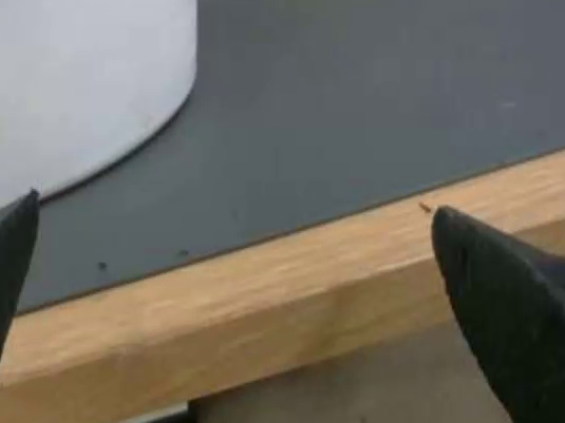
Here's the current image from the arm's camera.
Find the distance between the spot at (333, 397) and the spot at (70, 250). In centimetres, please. 102.5cm.
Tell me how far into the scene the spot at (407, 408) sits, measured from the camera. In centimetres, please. 112.4cm.
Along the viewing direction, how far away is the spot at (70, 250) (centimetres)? 19.2cm.
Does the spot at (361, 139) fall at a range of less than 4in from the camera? No.
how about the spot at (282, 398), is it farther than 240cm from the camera No.
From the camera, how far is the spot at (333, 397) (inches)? 45.5in.
